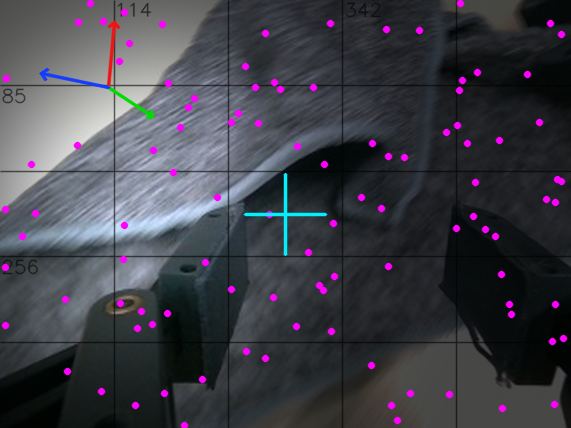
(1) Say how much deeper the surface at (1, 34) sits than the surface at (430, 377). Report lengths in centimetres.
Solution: 7.3 centimeters.
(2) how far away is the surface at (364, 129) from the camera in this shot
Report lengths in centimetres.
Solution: 11.5 centimeters.
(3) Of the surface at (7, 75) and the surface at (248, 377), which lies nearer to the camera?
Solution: The surface at (248, 377).
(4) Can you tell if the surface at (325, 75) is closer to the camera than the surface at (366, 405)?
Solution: No.
